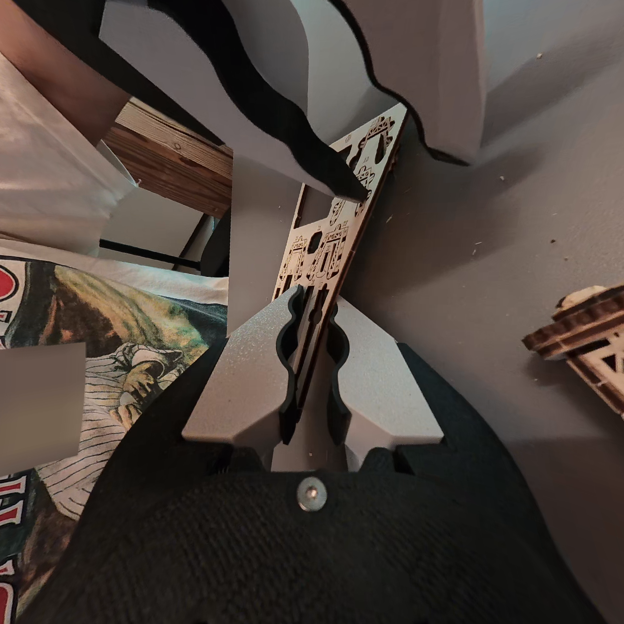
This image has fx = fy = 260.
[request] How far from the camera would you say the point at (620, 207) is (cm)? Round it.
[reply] 7
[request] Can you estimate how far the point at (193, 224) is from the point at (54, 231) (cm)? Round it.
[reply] 338
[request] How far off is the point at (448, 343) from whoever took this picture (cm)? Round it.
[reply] 10
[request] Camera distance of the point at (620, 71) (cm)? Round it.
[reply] 8
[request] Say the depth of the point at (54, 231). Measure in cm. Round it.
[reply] 28
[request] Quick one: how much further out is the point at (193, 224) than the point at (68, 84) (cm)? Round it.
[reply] 309
